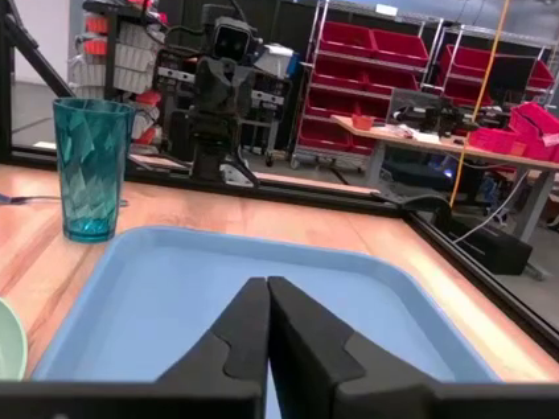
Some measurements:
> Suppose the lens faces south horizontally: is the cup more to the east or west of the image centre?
east
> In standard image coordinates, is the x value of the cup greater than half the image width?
no
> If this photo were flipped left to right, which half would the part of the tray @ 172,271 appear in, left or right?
right
